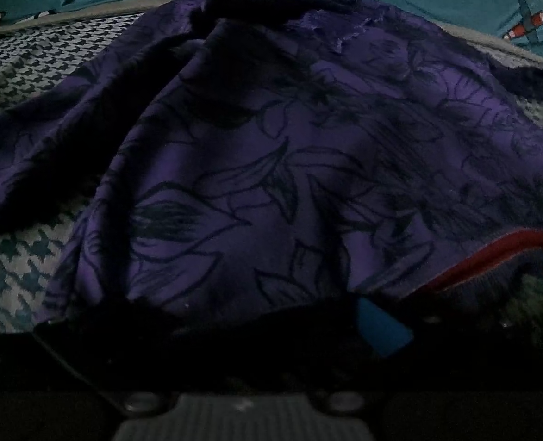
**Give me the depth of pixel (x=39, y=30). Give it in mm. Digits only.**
370

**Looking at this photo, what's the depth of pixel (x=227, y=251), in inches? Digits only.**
6.1

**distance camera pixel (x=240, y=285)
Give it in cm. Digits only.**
14.7

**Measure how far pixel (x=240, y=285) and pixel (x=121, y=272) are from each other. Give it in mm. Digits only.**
56

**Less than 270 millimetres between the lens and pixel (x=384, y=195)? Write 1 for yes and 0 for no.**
1

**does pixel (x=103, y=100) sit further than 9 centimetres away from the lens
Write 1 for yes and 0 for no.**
1

